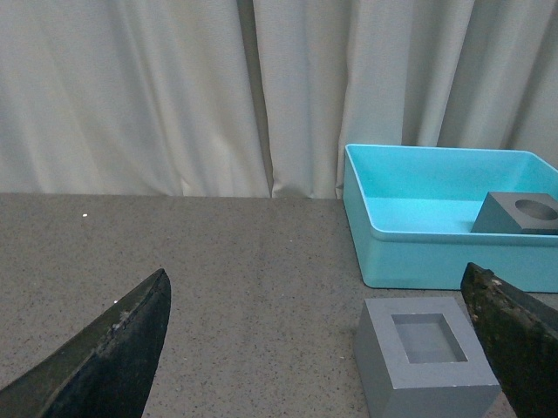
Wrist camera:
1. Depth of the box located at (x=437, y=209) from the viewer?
Approximately 62.2 cm.
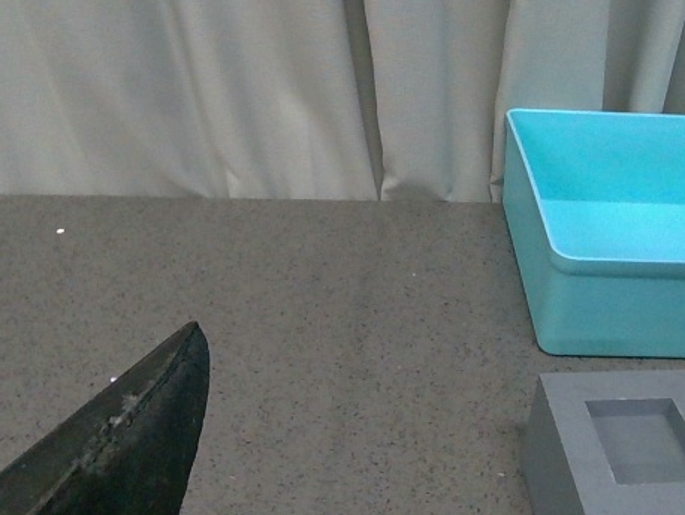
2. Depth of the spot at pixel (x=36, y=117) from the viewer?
Approximately 61.6 cm.
